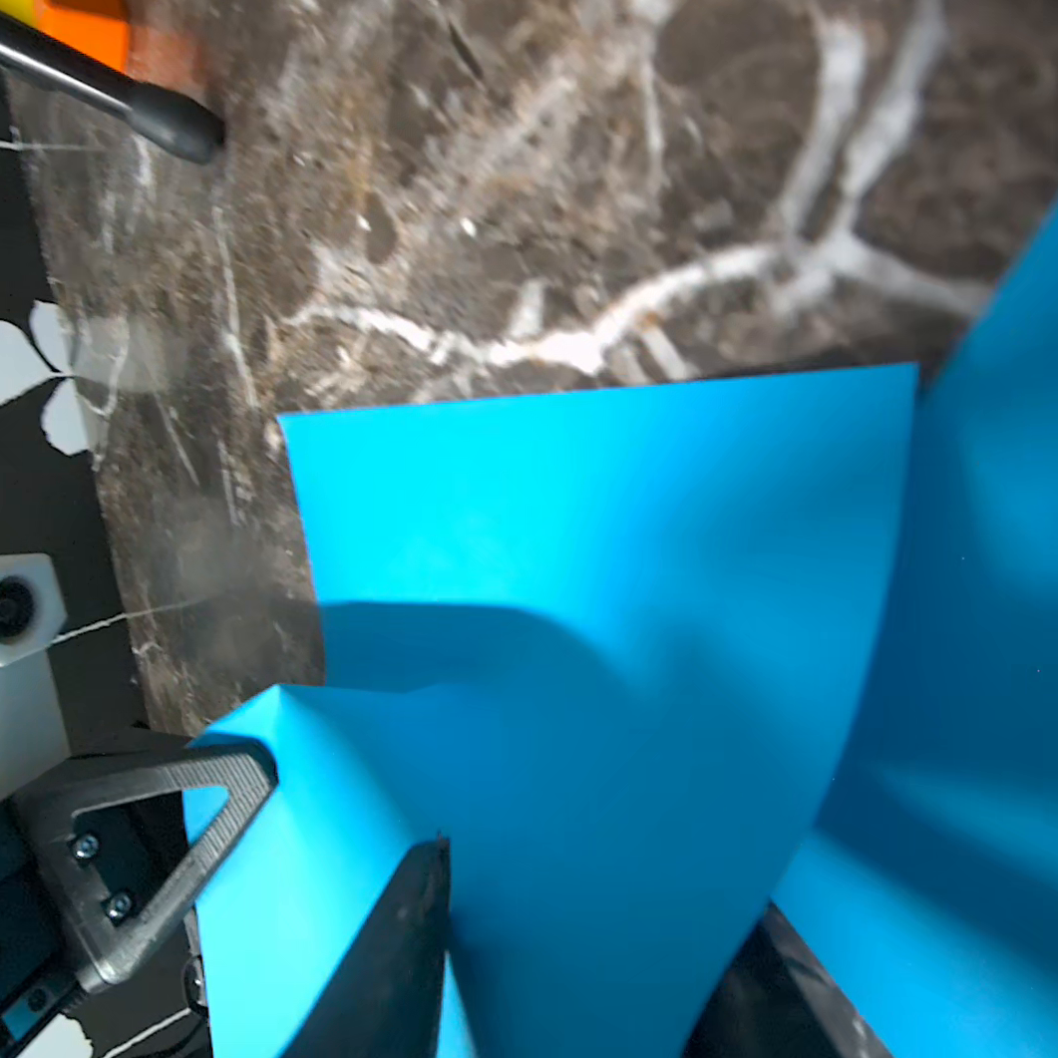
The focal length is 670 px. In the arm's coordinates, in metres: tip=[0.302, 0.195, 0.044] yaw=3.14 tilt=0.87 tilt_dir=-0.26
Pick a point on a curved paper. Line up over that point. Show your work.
Curved paper: at (643, 589)
Spot straight below the gripper: (710, 752)
Error right in the image ≈ -0.015 m
Error up in the image ≈ 0.024 m
Image right, in the arm's axes = (cos(yaw), sin(yaw)) = (cos(3.14), sin(3.14)) = (-1.000, 0.002)
Image up, in the arm's axes = (-sin(yaw), cos(yaw)) = (-0.002, -1.000)
Move = error right × image right + error up × image up = -0.015 × (-1.000, 0.002) + 0.024 × (-0.002, -1.000) = (0.015, -0.024) m
Goal = tip + move = (0.302, 0.195) + (0.015, -0.024) = (0.317, 0.171) m
Distance to move = √(0.015² + (-0.024)²) = 0.028 m
Lined up to begin with (within 0.02 m)? 0.028 ≥ 0.02, so no
